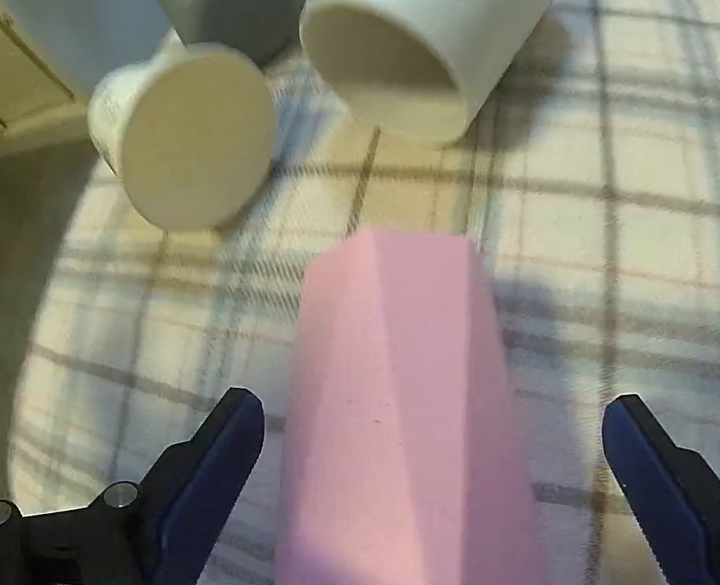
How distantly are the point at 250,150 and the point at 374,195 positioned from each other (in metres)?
0.057

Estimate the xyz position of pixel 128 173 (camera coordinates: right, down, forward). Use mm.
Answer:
(-85, -41, 158)

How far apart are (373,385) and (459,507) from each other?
30mm

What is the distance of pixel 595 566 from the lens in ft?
0.365

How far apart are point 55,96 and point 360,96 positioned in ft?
4.744

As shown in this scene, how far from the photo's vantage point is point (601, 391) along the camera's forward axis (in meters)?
0.129

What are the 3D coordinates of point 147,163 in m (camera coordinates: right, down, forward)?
(-0.079, -0.045, 0.162)

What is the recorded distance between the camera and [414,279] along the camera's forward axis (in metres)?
0.109

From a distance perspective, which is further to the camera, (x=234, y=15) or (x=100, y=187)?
(x=100, y=187)

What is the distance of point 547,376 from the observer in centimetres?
13.7

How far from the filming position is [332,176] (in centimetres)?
19.3

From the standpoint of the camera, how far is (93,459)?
0.188 m

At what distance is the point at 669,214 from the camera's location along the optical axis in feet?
0.454

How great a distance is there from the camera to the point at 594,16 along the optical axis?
0.585 feet

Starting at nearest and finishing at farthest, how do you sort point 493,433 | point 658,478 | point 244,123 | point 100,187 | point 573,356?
point 658,478
point 493,433
point 573,356
point 244,123
point 100,187

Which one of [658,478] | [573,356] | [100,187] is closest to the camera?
[658,478]

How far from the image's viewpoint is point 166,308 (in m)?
0.199

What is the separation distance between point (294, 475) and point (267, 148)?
0.140 m

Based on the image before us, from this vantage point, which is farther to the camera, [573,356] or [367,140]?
[367,140]

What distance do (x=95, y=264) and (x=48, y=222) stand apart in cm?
124.5

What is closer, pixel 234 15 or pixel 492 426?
pixel 492 426

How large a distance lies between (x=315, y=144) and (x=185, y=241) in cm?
7.2

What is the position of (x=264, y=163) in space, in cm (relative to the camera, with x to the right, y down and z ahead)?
(-4.2, -5.4, 20.1)
